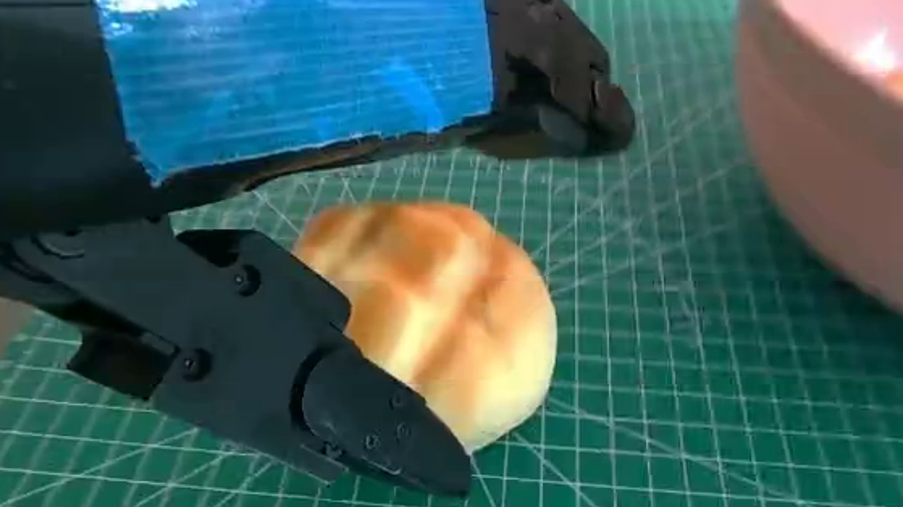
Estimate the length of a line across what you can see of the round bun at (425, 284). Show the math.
Physical size ≈ 7.3 cm
Opposite edges: (341, 206), (545, 396)
Size in pixels = √((545 − 341)² + (396 − 206)²) = 279 px
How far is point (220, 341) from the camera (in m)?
0.078
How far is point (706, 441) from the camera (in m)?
0.175
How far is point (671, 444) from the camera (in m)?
0.174
